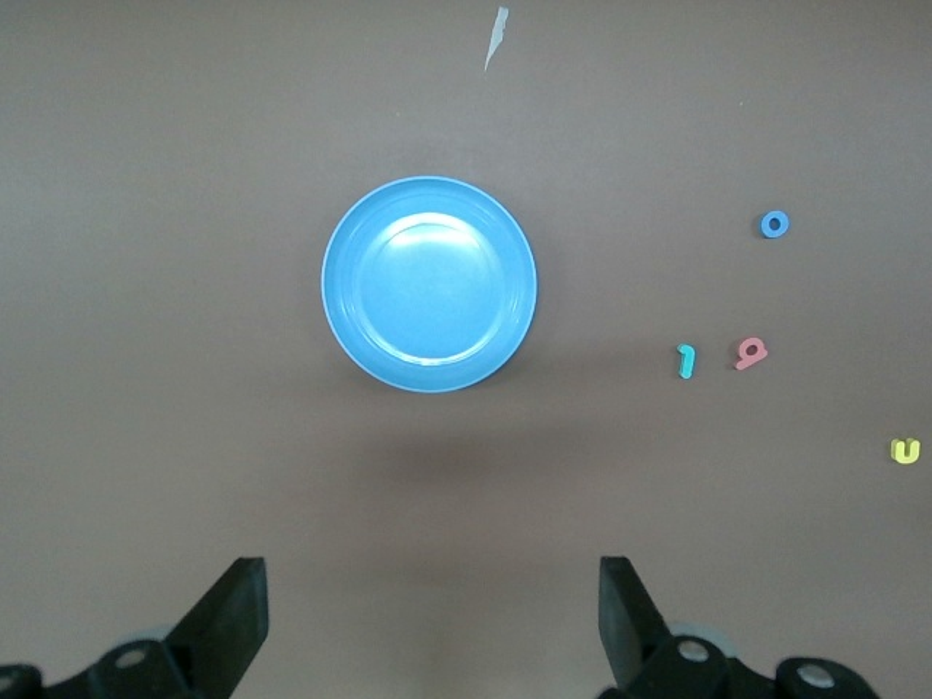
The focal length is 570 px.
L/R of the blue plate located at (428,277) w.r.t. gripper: Left
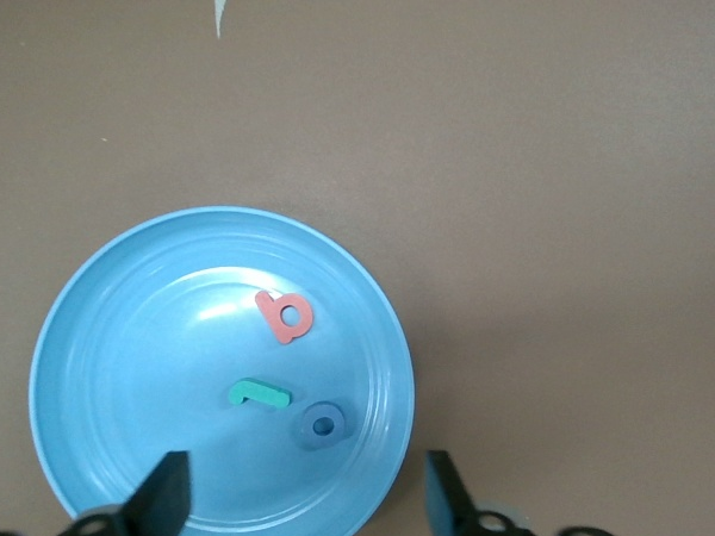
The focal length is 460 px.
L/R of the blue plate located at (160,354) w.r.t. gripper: Left
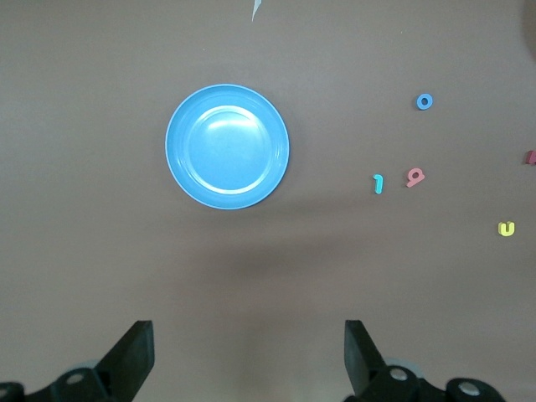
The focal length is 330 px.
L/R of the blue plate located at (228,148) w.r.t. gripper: Left
